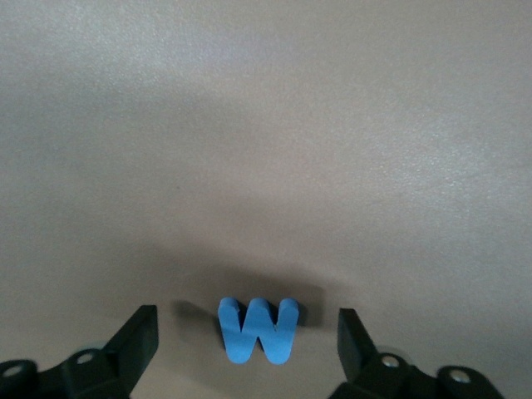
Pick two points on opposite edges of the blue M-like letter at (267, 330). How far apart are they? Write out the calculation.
True size ≈ 3.5 cm
Endpoints: (222, 330), (294, 331)
Apparent size = √((294 − 222)² + (331 − 330)²) = 72 px
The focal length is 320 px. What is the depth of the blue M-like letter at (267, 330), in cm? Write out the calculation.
Depth = focal length × true size / apparent size = 320 × 3.5 / 72 = 15.6 cm
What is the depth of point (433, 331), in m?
0.161
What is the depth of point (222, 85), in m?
0.141
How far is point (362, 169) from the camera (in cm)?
14.7
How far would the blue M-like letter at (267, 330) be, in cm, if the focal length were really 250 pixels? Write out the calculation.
Depth = focal length × true size / apparent size = 250 × 3.5 / 72 = 12.2 cm
